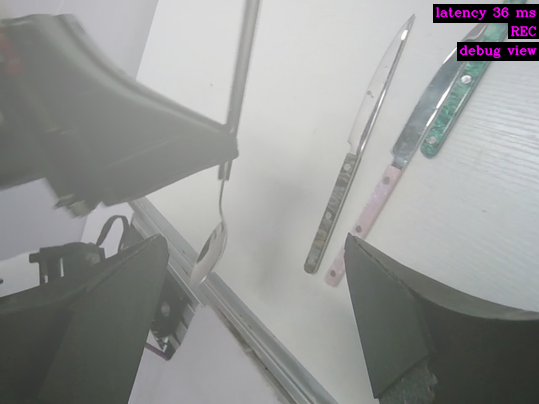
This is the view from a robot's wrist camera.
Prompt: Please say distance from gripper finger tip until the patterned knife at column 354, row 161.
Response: 16.7 cm

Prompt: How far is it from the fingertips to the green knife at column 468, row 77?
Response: 19.8 cm

